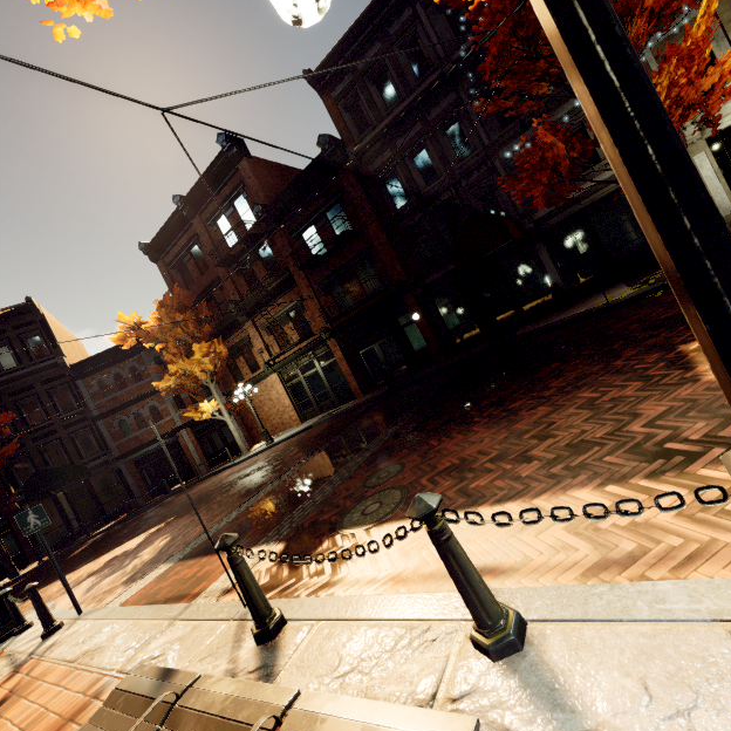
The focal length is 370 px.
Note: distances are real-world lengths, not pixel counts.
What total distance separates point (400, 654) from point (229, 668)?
1.56m

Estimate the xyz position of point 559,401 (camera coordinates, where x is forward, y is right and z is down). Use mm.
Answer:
(5381, 2777, 507)

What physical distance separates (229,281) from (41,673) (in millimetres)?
20232

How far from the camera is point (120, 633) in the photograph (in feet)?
15.4

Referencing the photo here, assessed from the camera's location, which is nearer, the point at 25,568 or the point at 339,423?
the point at 339,423

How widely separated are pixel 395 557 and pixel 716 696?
249 centimetres

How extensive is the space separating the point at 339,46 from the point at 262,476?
1753 centimetres

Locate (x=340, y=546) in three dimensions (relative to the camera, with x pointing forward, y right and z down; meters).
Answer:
(4.34, -0.30, 2.08)

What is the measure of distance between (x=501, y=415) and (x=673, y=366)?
7.50ft

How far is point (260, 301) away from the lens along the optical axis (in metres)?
21.8

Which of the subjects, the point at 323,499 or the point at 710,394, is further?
the point at 323,499

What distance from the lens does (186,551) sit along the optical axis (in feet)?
24.8

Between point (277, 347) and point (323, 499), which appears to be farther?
point (277, 347)

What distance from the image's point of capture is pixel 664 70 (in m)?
7.92

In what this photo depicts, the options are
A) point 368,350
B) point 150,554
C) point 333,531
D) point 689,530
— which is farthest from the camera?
point 368,350

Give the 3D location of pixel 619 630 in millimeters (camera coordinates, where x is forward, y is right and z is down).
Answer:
(1722, 1158, 1212)

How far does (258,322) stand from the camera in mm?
22510

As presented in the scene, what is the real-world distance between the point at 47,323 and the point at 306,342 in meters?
16.8

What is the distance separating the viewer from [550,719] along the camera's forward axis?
152cm

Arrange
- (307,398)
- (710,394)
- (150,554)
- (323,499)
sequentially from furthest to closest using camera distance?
(307,398), (150,554), (323,499), (710,394)

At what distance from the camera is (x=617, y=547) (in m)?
2.37

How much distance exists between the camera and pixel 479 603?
192 cm

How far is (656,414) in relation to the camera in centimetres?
371
